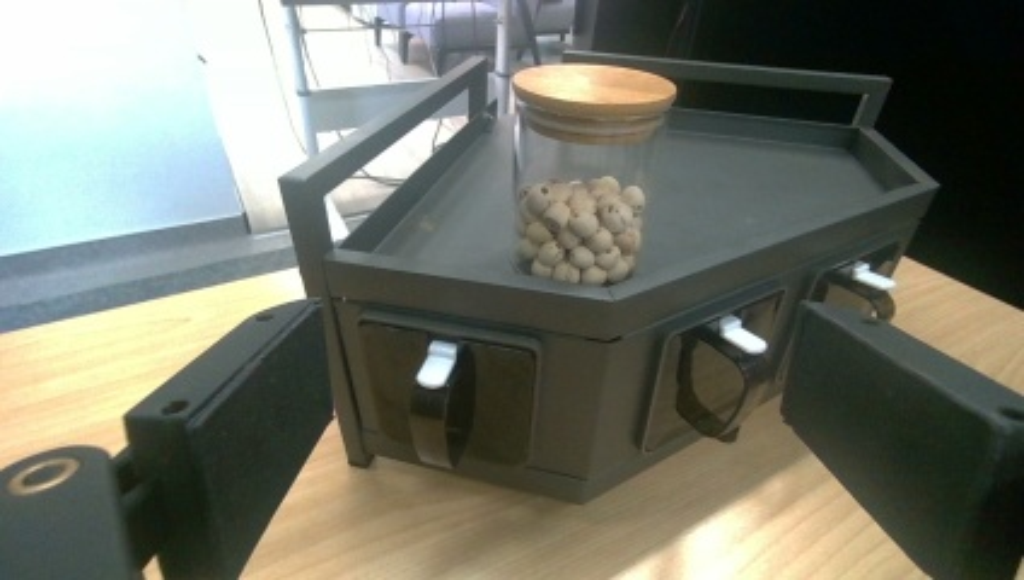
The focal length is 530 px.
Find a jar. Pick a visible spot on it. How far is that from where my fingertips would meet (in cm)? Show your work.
Where the fingertips would meet: pixel (556, 324), depth ≈ 11.4 cm
Jar: pixel (592, 107), depth ≈ 18.9 cm
Forward = object depth − fingertip depth = 18.9 − 11.4 = 7.5 cm
Right of the fingertips ≈ 2.0 cm
Down from the fingertips ≈ -7.4 cm
Total distance = √(forward² + right² + down²) = √(7.5² + 2.0² + (-7.4)²) = 10.7 cm
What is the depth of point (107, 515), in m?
0.051
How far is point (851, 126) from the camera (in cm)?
41.0
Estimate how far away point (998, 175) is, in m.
0.864
